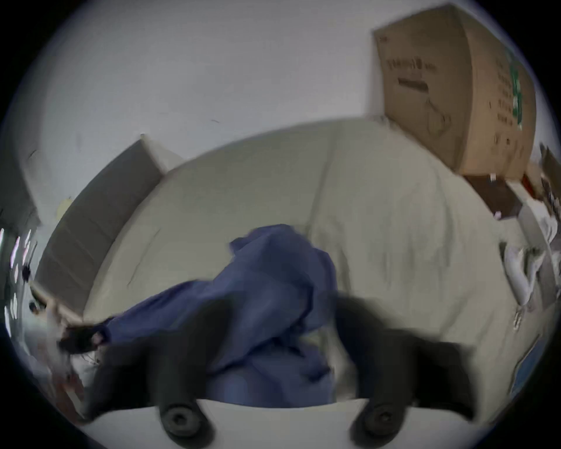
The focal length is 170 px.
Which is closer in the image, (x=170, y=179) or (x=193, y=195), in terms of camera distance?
(x=193, y=195)

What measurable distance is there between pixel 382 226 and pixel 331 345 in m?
0.191

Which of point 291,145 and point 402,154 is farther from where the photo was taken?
point 291,145

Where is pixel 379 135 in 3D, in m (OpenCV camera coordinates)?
(0.345, -0.310, 0.454)

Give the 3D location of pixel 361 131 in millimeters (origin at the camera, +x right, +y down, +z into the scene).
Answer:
(300, -348, 507)

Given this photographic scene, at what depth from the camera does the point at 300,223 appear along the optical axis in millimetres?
296

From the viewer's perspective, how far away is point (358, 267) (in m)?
0.210

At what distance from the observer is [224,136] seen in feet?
2.827

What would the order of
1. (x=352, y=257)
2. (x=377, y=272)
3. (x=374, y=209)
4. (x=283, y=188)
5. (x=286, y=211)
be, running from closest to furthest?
1. (x=377, y=272)
2. (x=352, y=257)
3. (x=374, y=209)
4. (x=286, y=211)
5. (x=283, y=188)

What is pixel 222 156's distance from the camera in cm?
72.1

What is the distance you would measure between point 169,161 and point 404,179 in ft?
4.461

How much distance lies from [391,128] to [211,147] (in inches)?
38.56

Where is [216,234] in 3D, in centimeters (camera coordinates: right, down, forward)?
(-14.1, 2.1, 34.7)

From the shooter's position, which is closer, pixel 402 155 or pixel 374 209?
pixel 374 209

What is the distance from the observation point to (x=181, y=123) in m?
0.790

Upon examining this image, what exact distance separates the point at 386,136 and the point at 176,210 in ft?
2.519

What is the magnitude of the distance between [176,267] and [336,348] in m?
0.344

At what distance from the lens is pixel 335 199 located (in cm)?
30.9

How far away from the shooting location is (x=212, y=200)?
458 mm

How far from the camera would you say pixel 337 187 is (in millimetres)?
331

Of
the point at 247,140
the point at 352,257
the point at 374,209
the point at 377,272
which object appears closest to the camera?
the point at 377,272

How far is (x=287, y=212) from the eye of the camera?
32.4 centimetres

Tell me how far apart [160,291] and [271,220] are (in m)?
0.294
